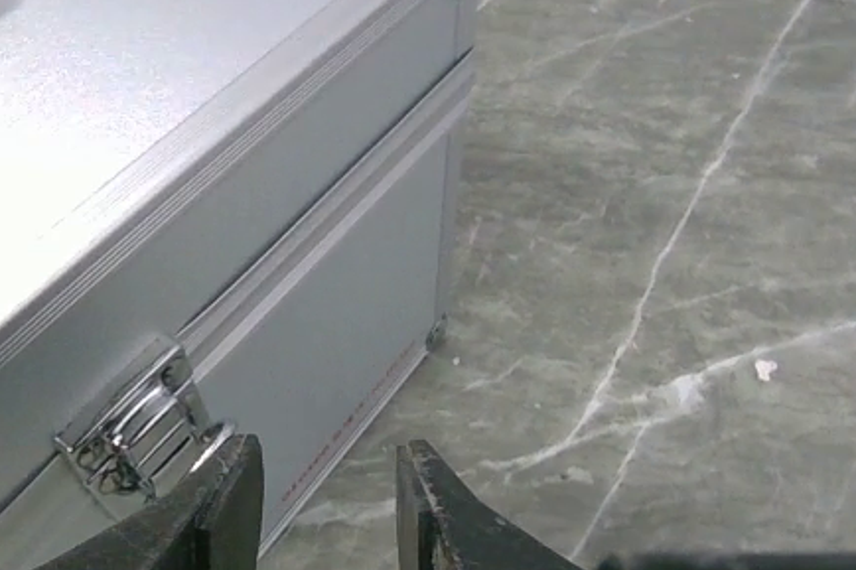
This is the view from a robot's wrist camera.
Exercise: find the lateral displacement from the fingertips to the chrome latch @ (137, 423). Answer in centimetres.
left by 3.9

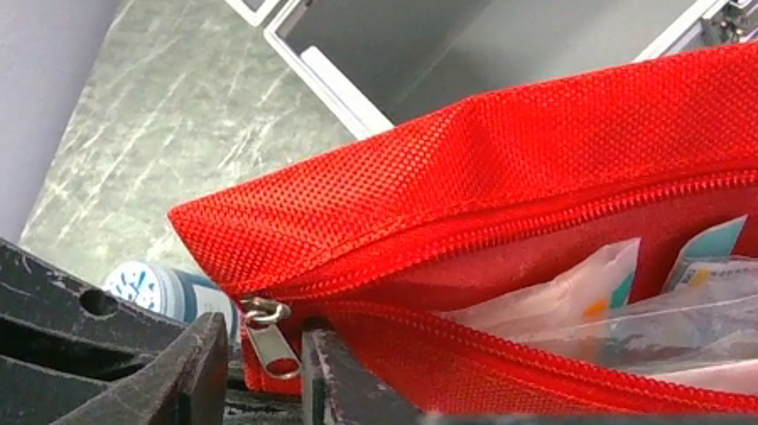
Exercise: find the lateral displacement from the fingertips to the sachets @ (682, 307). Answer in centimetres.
right by 9.8

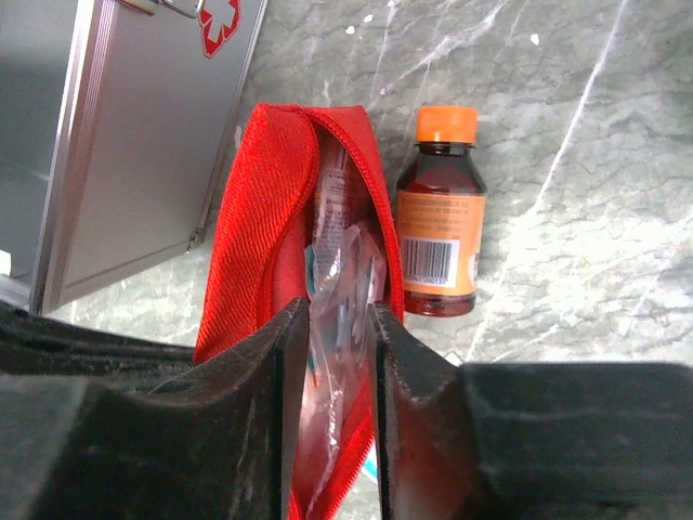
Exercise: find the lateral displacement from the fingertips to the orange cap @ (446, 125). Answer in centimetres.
right by 4.5

